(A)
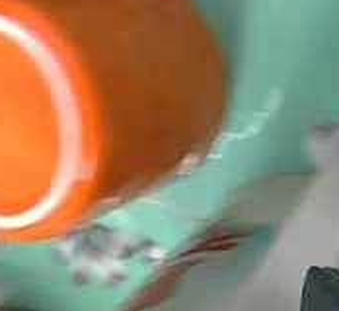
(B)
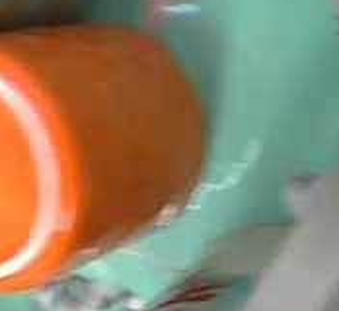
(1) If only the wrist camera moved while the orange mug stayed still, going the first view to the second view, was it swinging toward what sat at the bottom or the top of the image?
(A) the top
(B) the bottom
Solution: A
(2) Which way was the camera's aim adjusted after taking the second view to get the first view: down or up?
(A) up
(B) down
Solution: B
